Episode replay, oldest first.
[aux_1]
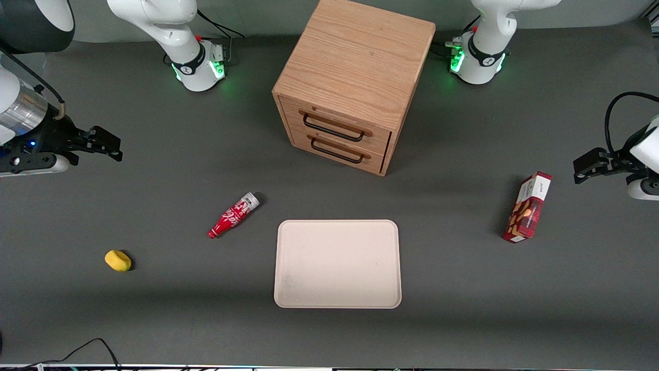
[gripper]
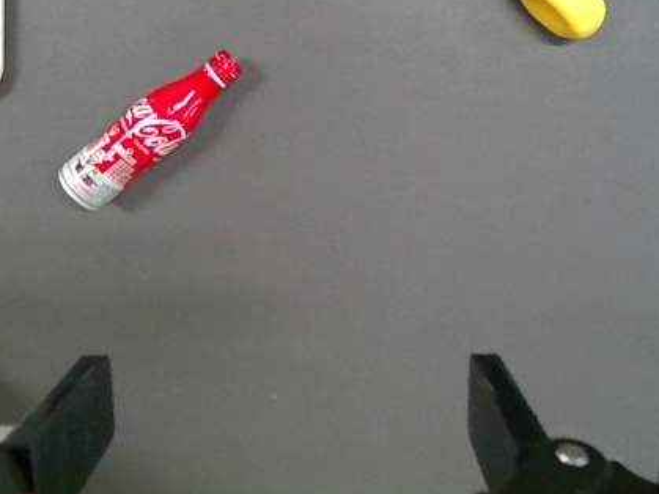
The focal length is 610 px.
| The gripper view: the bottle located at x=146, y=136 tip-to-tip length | 194 mm |
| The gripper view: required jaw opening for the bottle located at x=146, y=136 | 53 mm |
